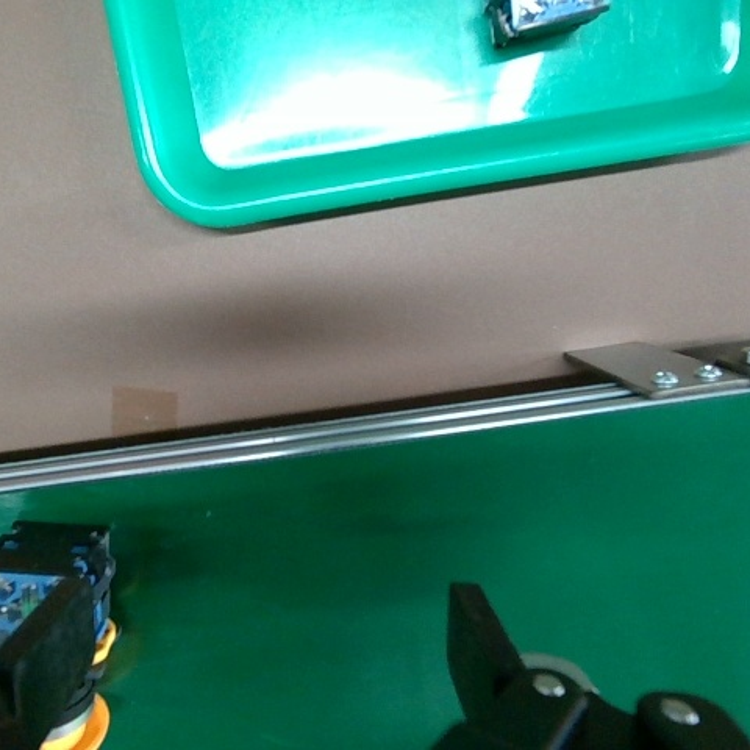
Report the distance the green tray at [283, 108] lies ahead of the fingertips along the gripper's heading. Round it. 9 cm
